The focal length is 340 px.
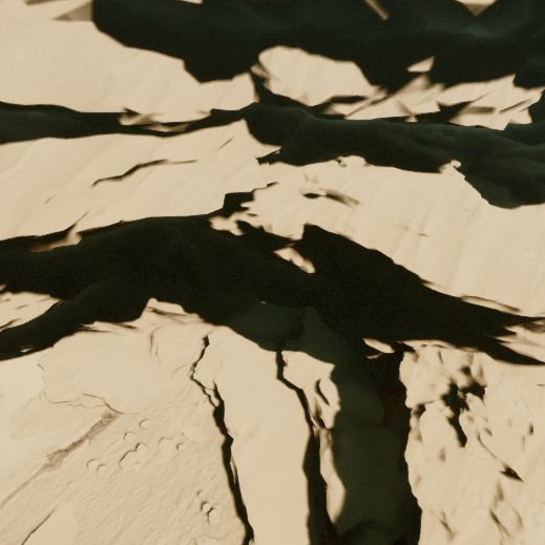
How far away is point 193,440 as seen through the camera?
15.9 m

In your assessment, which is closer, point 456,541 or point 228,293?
point 456,541

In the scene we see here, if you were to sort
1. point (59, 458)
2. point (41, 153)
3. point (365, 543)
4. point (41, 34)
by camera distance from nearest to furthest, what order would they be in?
point (41, 34) < point (41, 153) < point (365, 543) < point (59, 458)

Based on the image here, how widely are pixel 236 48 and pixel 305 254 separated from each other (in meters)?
6.74

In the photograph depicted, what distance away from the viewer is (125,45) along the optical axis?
31.3 ft

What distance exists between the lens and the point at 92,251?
1317cm

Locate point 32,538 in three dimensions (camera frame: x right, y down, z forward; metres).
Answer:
(-9.81, 10.85, 13.53)

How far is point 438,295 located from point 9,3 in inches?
533

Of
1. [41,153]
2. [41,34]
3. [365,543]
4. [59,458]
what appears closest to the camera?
[41,34]

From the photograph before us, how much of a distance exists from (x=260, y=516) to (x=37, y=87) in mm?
15114

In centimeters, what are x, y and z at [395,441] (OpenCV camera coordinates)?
(494, 680, 1327)

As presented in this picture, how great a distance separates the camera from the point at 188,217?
37.9 ft

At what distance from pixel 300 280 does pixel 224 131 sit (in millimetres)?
6752

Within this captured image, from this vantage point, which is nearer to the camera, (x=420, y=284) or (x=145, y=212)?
(x=145, y=212)

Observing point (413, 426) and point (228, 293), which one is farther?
point (228, 293)

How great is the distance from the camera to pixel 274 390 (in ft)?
56.0

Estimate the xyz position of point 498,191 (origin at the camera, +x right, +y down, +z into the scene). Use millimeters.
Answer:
(8956, -3196, 13311)

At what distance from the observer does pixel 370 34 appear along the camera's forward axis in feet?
30.9

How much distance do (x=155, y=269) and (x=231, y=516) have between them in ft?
40.2

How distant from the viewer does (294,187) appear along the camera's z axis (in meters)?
12.0

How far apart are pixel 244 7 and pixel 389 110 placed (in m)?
5.06

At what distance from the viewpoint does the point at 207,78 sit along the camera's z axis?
10112mm

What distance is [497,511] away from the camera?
8745 mm
